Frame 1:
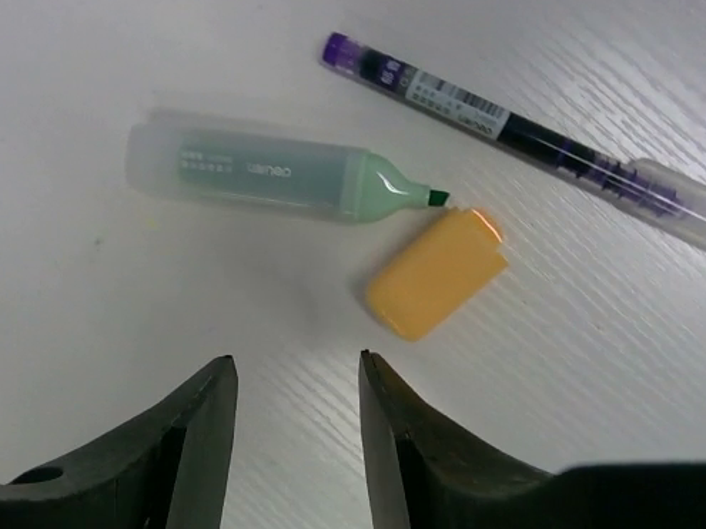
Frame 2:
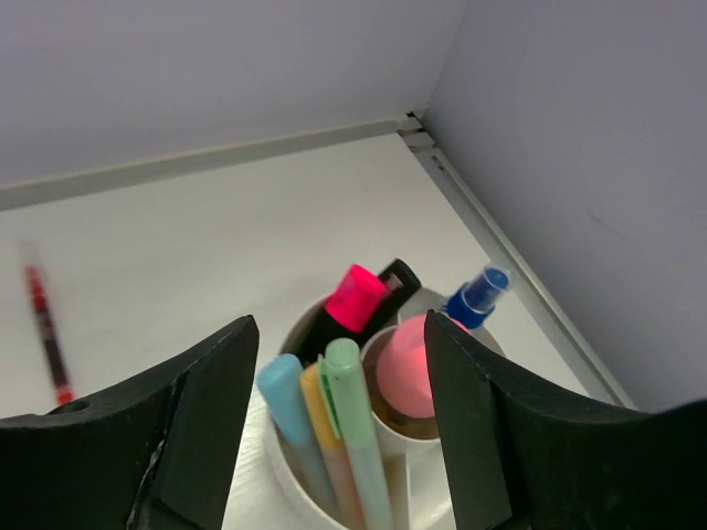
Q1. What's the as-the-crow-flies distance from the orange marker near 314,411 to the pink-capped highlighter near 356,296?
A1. The distance is about 7.2 cm.

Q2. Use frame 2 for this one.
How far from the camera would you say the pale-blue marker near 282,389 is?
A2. Estimated at 21.7 cm.

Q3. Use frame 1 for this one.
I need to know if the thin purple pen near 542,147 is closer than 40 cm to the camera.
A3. yes

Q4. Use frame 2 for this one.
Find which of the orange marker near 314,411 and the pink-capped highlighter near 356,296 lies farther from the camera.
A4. The pink-capped highlighter, it's more distant.

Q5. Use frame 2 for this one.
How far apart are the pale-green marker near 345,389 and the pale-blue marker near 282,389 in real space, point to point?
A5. Somewhere around 4.8 cm.

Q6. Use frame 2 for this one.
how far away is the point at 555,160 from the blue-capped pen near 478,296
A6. That's roughly 26.0 cm.

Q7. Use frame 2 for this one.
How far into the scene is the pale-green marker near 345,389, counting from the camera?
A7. 18.3 cm from the camera.

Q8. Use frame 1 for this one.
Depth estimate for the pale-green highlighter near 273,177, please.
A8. About 17.1 cm.

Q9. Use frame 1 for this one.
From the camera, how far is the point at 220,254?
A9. The depth is 19.0 cm.

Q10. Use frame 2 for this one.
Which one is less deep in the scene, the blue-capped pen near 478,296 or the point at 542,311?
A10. The blue-capped pen near 478,296 is closest.

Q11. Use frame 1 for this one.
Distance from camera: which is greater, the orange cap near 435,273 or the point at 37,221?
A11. The point at 37,221 is the more distant one.

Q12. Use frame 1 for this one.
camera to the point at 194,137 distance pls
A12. Looks like 17.5 cm.

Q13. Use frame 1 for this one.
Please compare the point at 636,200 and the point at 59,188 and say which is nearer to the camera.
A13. The point at 636,200 is the nearer one.

